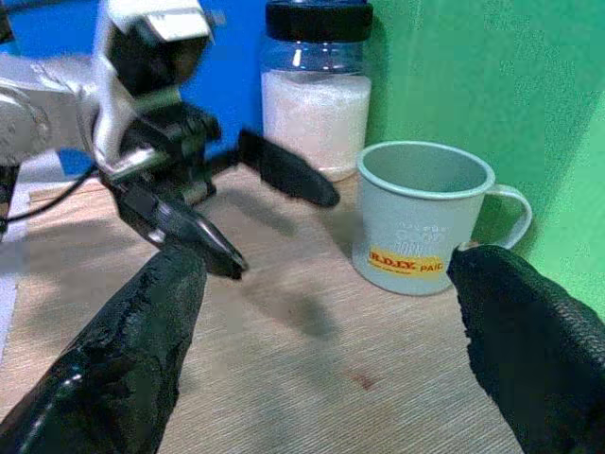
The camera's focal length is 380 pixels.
Query: What's the range from the camera to the point at 202,415? (Unit: centimetres)
Result: 18.9 centimeters
Query: Estimate how far the point at 403,220 lies from the point at 419,23 in the physical scene. (Unit: centimetres)
Result: 18.5 centimeters
Query: Is the point at 239,305 nearer the camera than the point at 419,23 is? (Y/N)
Result: Y
Query: What's the depth to the point at 476,191? (Unit: centimetres)
Result: 21.7 centimeters
